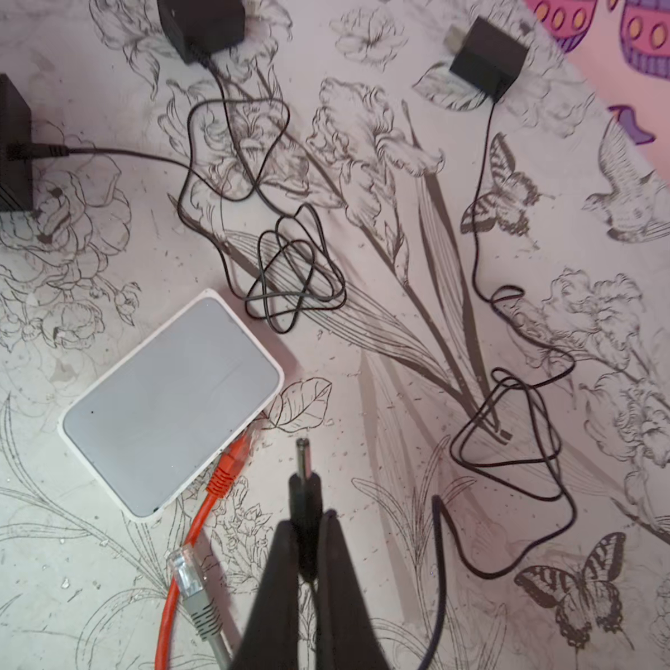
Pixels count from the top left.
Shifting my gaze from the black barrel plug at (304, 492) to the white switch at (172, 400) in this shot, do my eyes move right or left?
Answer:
left
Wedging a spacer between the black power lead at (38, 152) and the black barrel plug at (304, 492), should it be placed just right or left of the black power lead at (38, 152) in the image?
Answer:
right
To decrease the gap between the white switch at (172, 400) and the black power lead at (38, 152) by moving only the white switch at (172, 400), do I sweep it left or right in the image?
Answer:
left
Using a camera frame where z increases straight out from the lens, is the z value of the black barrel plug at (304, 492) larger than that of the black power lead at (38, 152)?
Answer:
no
